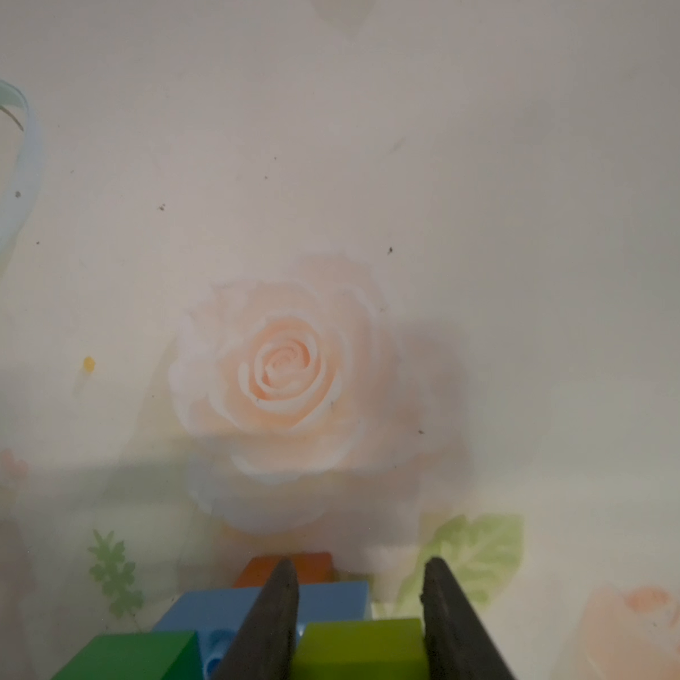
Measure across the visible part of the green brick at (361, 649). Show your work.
Real span ≈ 2.5 cm
Edge pixels: (297, 649), (424, 649)
Span in pixels = 424 − 297 = 127 px
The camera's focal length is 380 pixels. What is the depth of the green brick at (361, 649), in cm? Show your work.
Distance = focal length × real span / span in pixels = 380 × 2.5 / 127 = 7.5 cm
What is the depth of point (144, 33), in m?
0.158
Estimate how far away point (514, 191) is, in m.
0.133
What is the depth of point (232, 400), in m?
0.152
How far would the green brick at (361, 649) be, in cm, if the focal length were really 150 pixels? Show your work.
Distance = focal length × real span / span in pixels = 150 × 2.5 / 127 = 3.0 cm
